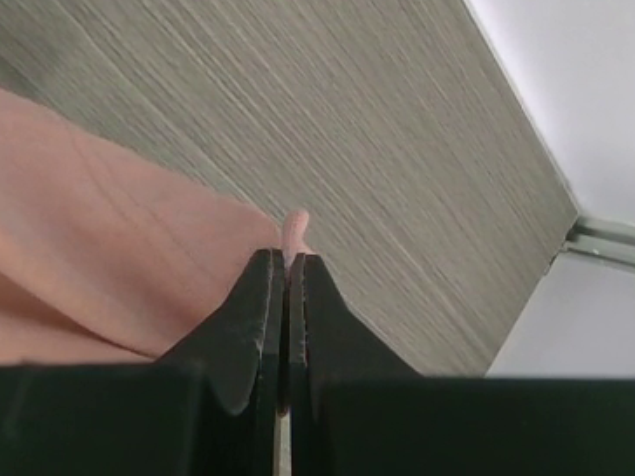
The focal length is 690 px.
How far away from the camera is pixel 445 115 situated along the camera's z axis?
44.8cm

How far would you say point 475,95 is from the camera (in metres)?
0.463

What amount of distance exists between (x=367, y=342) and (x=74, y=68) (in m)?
0.242

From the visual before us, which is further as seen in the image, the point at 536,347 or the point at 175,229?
the point at 536,347

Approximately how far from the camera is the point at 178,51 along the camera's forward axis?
1.043 feet

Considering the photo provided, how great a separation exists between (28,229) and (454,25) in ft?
1.110

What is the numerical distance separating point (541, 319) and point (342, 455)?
579mm

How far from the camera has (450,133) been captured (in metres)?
0.455

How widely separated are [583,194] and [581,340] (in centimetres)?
12.1

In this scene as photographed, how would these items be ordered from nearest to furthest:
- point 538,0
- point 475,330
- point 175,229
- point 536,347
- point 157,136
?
point 175,229, point 157,136, point 538,0, point 475,330, point 536,347

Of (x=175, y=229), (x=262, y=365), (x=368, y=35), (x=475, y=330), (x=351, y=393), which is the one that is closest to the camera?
(x=351, y=393)

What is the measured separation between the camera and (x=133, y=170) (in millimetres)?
190

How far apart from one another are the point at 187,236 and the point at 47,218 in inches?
1.43

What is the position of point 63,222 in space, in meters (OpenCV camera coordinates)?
(-0.067, -0.004, 0.178)

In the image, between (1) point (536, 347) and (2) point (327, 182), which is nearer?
(2) point (327, 182)

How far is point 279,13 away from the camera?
1.145 feet

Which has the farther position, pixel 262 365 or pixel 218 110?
pixel 218 110

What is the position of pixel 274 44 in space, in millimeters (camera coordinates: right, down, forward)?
(-23, -102, 352)

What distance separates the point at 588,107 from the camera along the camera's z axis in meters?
0.485

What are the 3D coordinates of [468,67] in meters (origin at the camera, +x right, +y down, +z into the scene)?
(0.101, -0.115, 0.452)

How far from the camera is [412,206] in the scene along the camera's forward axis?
44.5 centimetres

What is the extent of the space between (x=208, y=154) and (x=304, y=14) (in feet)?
0.306

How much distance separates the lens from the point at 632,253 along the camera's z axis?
0.576 m
